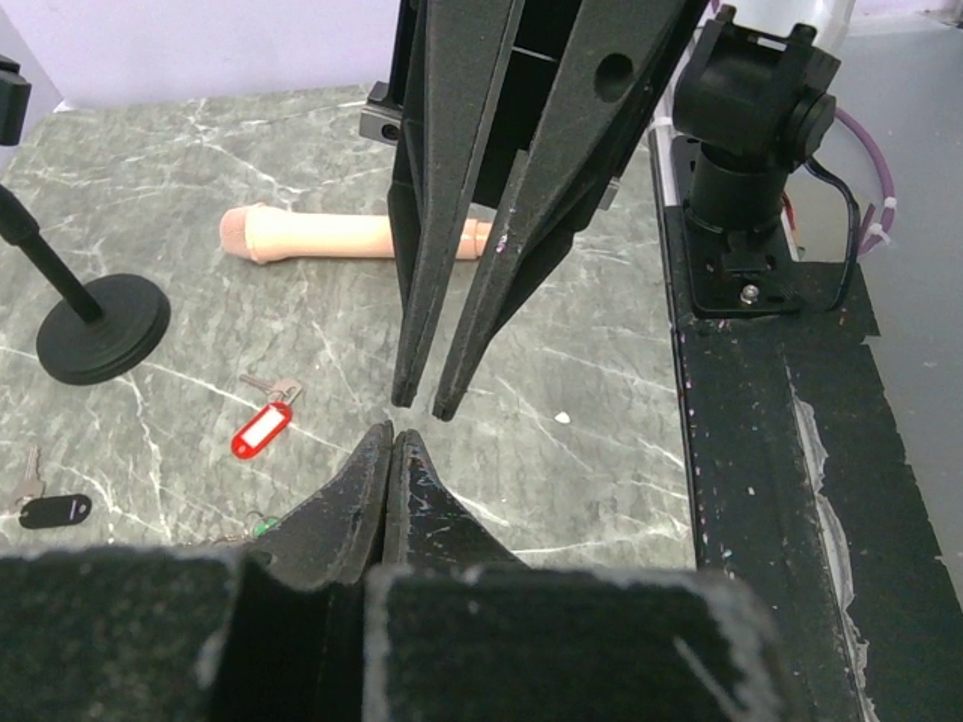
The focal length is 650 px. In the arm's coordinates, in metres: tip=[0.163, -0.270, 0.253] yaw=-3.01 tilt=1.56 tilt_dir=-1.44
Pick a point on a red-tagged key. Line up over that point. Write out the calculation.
Red-tagged key: at (273, 417)
Going straight down, the gripper lands at: (499, 686)
Gap right in the image ≈ -0.146 m
Gap up in the image ≈ 0.177 m
Image right, in the arm's axes = (cos(yaw), sin(yaw)) = (cos(-3.01), sin(-3.01)) = (-0.991, -0.131)
Image up, in the arm's axes = (-sin(yaw), cos(yaw)) = (0.131, -0.991)
Move = gap right * image right + gap up * image up = -0.146 * (-0.991, -0.131) + 0.177 * (0.131, -0.991) = (0.168, -0.156) m
Target = tip + move = (0.163, -0.270) + (0.168, -0.156) = (0.331, -0.426) m
Distance to move = sqrt(0.168^2 + (-0.156)^2) = 0.229 m
Lined up before moving (within 0.02 m)? 0.229 >= 0.02, so no
